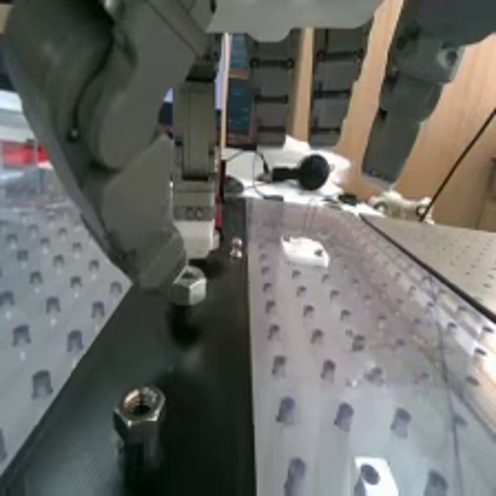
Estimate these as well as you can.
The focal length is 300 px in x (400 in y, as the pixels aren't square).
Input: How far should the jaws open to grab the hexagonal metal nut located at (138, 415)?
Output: About 1.3 centimeters
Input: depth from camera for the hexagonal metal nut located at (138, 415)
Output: About 8.9 centimeters
